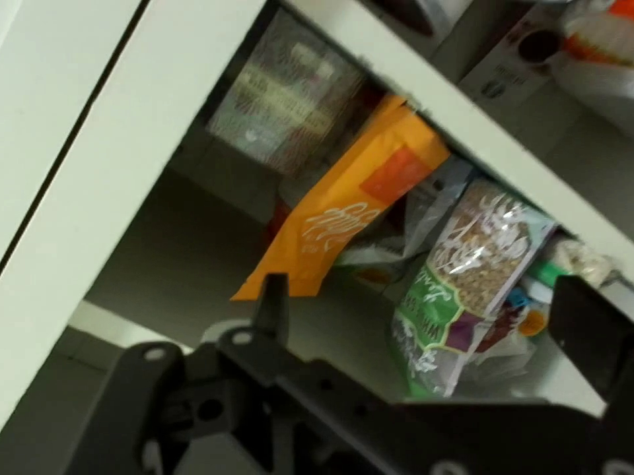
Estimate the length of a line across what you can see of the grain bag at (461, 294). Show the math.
Actual size ≈ 7.3 cm
Endpoints: (419, 268), (495, 315)
Size in pixels = √((495 - 419)² + (315 - 268)²) = 89 px
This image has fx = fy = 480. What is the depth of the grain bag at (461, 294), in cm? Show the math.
Depth = focal length · actual size / size in pixels = 480 · 7.3 / 89 = 39.4 cm
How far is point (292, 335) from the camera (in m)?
0.42
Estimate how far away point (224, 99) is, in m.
0.33
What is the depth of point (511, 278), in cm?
36.6
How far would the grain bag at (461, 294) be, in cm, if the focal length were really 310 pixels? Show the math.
Depth = focal length · actual size / size in pixels = 310 · 7.3 / 89 = 25.4 cm
